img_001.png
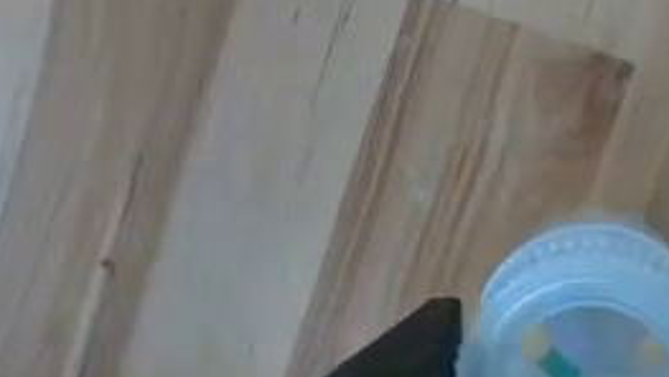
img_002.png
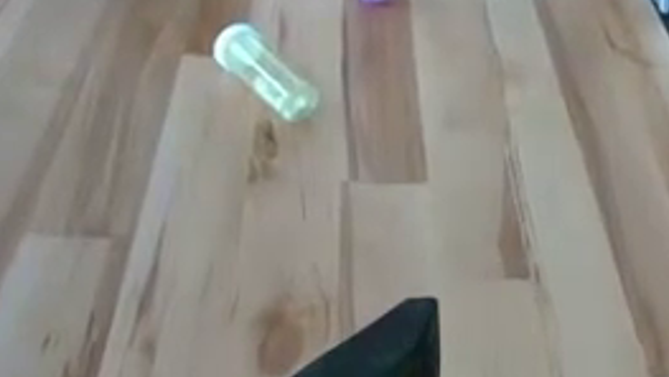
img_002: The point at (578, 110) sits 19 inches from the camera.
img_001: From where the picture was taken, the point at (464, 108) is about 6 inches away.
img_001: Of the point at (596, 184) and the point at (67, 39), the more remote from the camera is the point at (67, 39).
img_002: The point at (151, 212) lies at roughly 16 inches from the camera.
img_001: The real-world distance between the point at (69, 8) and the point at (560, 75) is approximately 4 inches.
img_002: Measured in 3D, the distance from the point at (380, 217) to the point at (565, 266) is 4 inches.
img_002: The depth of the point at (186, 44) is 20 inches.
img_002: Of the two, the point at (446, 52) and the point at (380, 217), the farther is the point at (446, 52).
